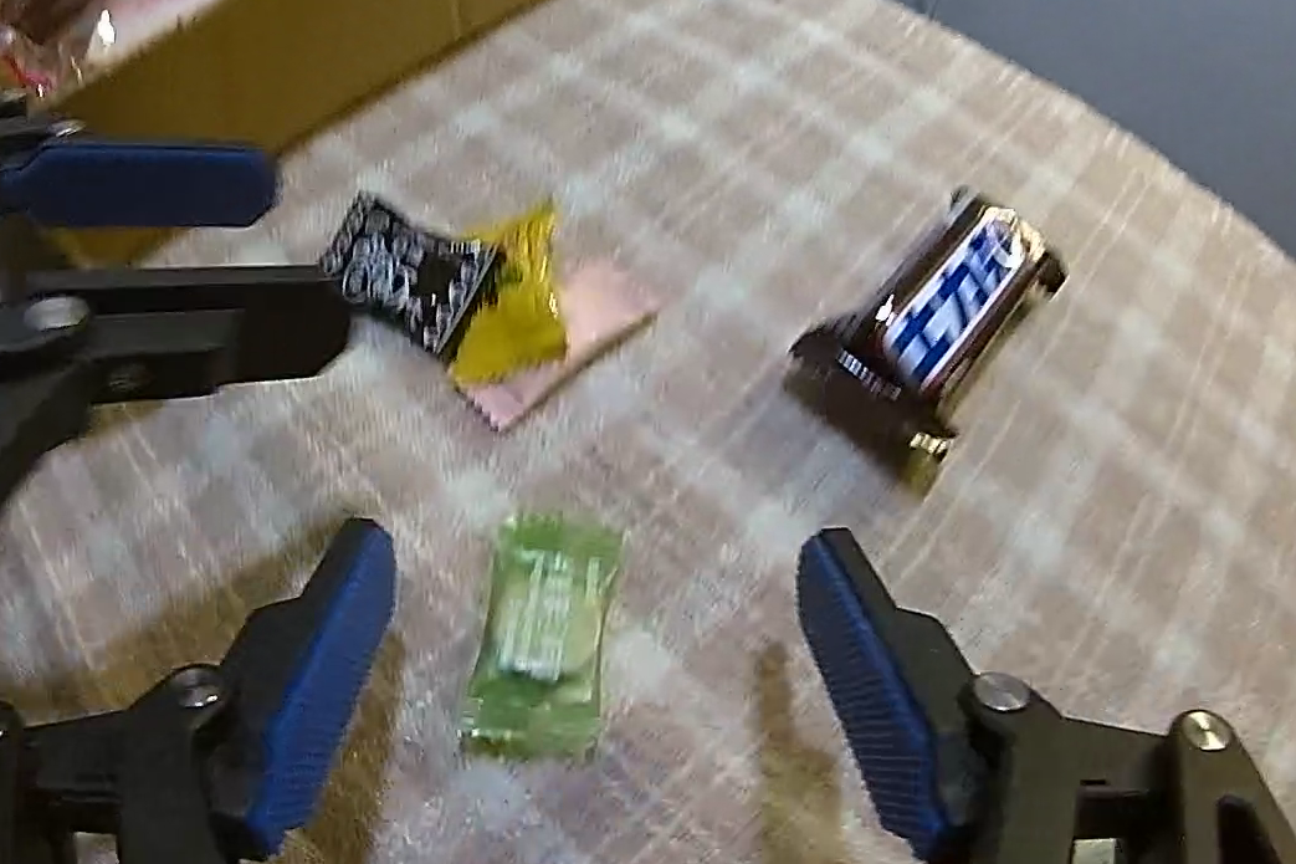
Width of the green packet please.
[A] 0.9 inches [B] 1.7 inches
A
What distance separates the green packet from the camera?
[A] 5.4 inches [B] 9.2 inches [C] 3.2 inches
A
